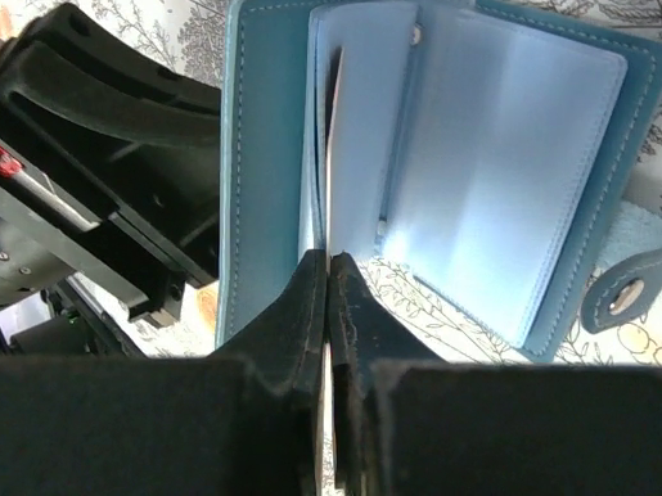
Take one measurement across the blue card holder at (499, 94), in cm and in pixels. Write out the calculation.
True size ≈ 10.2 cm
Edge pixels: (223, 160), (626, 179)
Apparent size = √((626 − 223)² + (179 − 160)²) = 403 px
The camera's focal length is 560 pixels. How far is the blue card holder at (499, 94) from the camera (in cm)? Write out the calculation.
Distance = focal length × true size ÷ apparent size = 560 × 10.2 ÷ 403 = 14.2 cm
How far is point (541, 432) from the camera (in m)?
0.031
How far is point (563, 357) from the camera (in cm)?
17.9
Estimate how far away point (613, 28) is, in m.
0.137
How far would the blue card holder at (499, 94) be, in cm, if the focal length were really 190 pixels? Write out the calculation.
Distance = focal length × true size ÷ apparent size = 190 × 10.2 ÷ 403 = 4.8 cm
